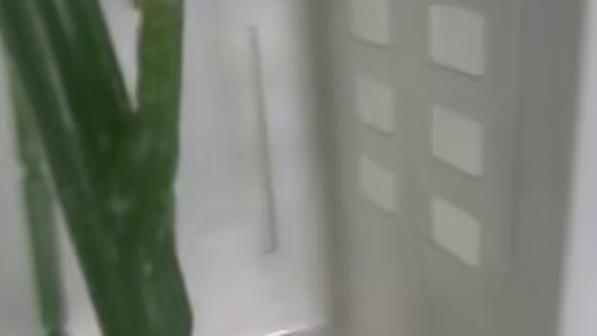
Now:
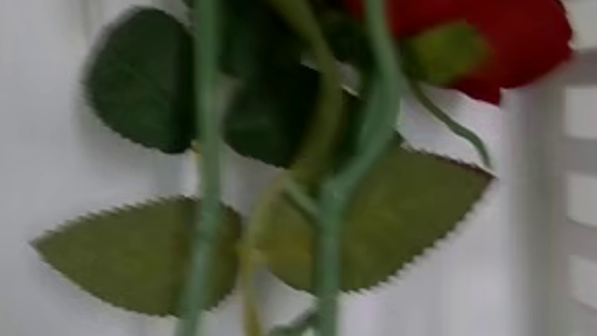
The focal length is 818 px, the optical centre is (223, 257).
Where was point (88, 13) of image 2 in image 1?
out of view
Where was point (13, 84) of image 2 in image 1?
out of view
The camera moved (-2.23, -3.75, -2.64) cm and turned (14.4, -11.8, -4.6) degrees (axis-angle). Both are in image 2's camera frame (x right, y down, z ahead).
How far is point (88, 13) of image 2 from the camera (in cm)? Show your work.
In image 1: out of view, so can't triangulate
Depth ≈ 23.8 cm
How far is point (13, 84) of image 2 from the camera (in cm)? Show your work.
In image 1: out of view, so can't triangulate
Depth ≈ 24.2 cm
